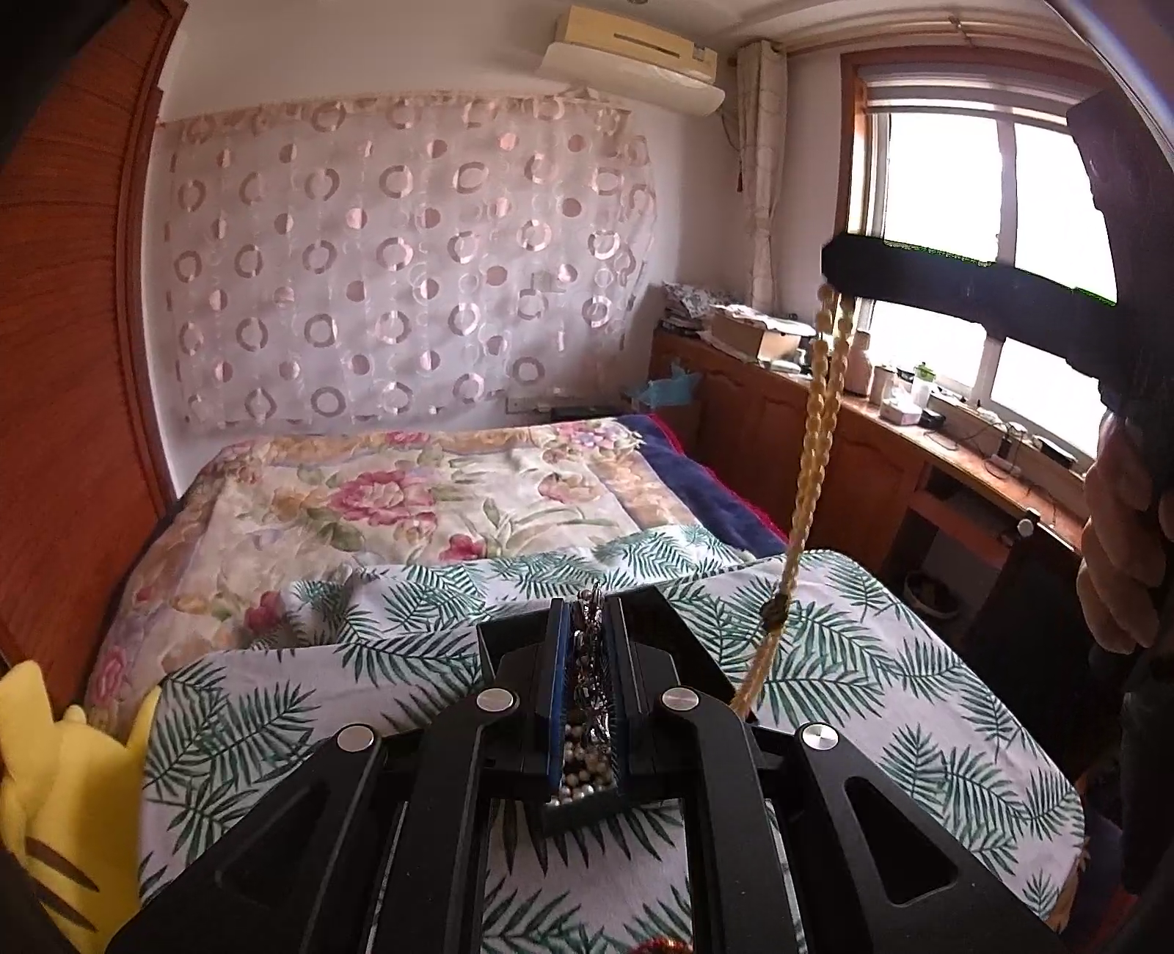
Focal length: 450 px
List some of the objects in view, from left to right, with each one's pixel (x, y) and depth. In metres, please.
1. floral bedspread: [263, 516]; 0.836 m
2. beige curtain: [427, 259]; 1.617 m
3. blue plastic bag: [678, 390]; 1.881 m
4. cardboard box: [756, 335]; 1.611 m

